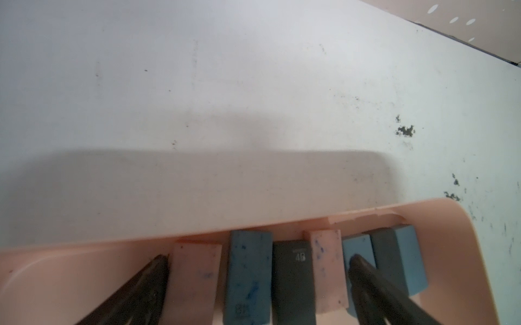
**Should the jaws be shifted right to match up with the storage box at (56, 281)?**
no

